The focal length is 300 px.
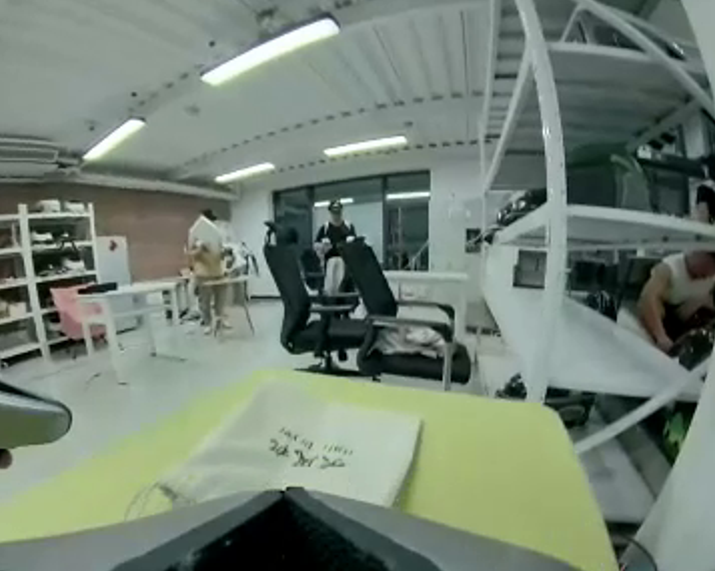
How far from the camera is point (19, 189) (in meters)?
2.671

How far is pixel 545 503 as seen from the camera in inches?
10.27

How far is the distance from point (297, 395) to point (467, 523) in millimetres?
301

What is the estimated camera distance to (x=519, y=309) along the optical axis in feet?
5.544

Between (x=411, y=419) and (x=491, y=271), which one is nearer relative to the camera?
(x=411, y=419)

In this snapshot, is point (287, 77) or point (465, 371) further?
point (287, 77)

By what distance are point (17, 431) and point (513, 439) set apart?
53.1 cm

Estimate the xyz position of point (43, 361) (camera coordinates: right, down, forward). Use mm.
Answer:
(-3712, 758, 2337)

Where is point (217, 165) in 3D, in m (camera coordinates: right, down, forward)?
(-2.346, -2.200, 4.903)

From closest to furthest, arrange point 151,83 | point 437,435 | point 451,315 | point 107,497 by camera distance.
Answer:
1. point 107,497
2. point 437,435
3. point 451,315
4. point 151,83

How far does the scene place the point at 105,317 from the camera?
1919 mm

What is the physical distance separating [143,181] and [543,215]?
576.8 centimetres

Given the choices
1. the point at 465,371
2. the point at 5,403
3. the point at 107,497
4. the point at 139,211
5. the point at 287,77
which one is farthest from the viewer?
the point at 139,211

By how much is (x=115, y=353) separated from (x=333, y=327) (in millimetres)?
1870

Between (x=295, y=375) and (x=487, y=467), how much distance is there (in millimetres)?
416

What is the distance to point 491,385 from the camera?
1681 mm

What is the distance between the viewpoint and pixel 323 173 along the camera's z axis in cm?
566.5

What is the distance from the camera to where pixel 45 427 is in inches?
4.27

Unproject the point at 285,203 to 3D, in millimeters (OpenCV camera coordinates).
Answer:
(-1352, -1631, 5830)

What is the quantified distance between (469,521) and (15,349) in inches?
182.71

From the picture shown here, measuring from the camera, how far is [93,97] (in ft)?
7.455

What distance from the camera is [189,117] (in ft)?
11.210

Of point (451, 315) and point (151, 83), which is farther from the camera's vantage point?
point (151, 83)
